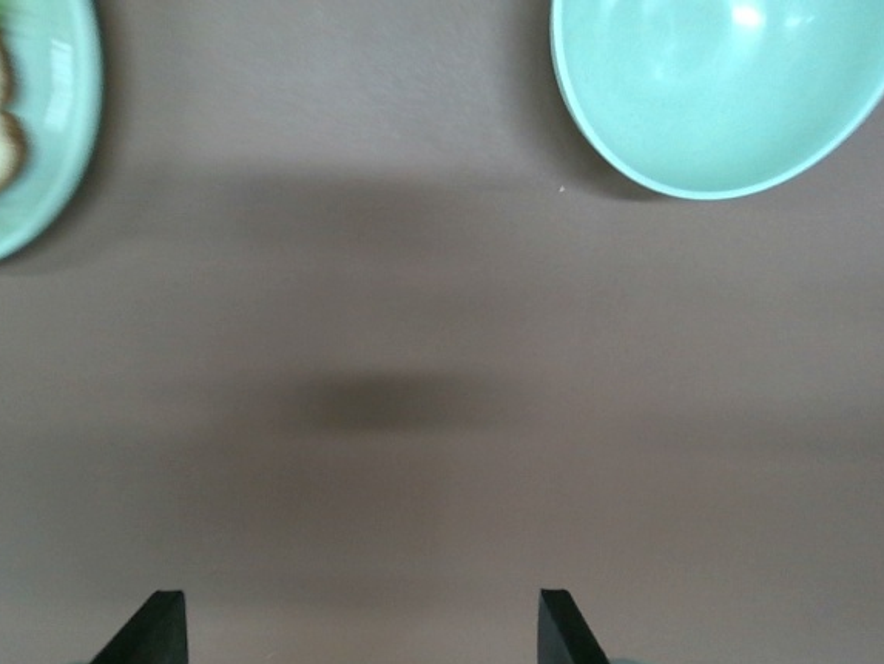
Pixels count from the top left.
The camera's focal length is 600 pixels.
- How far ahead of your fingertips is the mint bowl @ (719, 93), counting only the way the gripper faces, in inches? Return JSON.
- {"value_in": 4.2}
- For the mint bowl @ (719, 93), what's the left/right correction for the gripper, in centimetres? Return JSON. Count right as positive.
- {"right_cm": 14.7}
